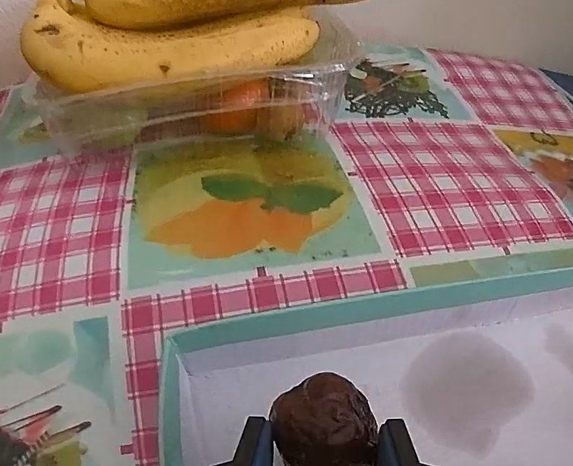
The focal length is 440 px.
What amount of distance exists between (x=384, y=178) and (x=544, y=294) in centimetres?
10.6

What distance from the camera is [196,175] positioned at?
23.5 cm

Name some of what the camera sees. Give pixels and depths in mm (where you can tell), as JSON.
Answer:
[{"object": "teal-rimmed tray", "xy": [170, 383], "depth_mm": 131}, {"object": "pink-checked fruit-print cloth", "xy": [28, 240], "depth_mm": 199}, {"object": "clear box", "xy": [199, 105]}, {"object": "dark wrinkled date", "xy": [331, 454], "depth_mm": 106}]

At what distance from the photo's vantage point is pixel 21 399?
14.9cm

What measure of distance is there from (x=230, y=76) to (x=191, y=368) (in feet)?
0.46

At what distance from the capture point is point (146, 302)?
0.583 feet

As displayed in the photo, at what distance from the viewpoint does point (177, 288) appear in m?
0.18

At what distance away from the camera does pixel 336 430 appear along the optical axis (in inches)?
4.24

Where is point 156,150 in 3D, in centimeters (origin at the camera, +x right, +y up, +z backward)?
(-7.7, 5.0, -25.1)

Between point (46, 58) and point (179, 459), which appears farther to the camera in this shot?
point (46, 58)

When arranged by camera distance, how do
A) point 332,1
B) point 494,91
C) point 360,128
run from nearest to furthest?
1. point 332,1
2. point 360,128
3. point 494,91

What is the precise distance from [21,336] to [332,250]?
147mm

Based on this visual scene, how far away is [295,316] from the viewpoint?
0.488ft

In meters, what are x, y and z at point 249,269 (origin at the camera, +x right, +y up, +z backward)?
(-0.016, -0.016, -0.190)

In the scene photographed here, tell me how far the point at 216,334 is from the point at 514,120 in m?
0.30

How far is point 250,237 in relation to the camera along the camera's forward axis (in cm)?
20.3

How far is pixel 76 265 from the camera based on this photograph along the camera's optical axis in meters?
0.19

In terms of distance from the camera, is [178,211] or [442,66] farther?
[442,66]
